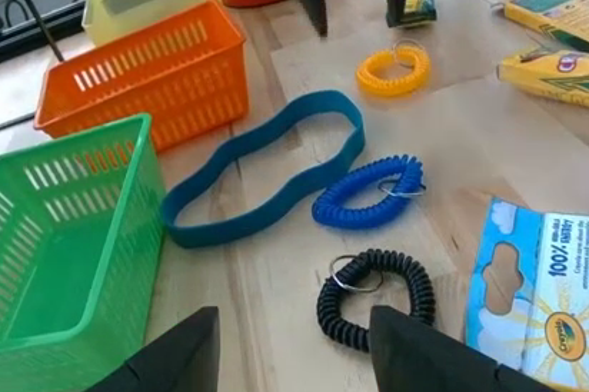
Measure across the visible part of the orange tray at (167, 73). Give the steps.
Actual size ≈ 13.7 cm
Edge pixels: (47, 133), (243, 51)
Size in pixels = sqrt((243 - 47)^2 + (133 - 51)^2) = 212 px
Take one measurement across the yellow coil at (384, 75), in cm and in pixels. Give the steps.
Actual size ≈ 4.8 cm
Edge pixels: (359, 85), (428, 59)
Size in pixels = sqrt((428 - 359)^2 + (85 - 59)^2) = 74 px
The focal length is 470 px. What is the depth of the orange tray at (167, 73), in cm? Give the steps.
Depth = focal length * actual size / size in pixels = 470 * 13.7 / 212 = 30.4 cm
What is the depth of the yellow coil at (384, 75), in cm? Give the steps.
Depth = focal length * actual size / size in pixels = 470 * 4.8 / 74 = 30.5 cm
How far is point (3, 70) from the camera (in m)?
0.620
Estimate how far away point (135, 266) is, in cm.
21.9
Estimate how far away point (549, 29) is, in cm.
29.5
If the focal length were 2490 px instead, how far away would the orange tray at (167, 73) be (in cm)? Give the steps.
Depth = focal length * actual size / size in pixels = 2490 * 13.7 / 212 = 160.9 cm
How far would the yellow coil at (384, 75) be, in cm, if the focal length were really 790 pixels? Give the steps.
Depth = focal length * actual size / size in pixels = 790 * 4.8 / 74 = 51.2 cm
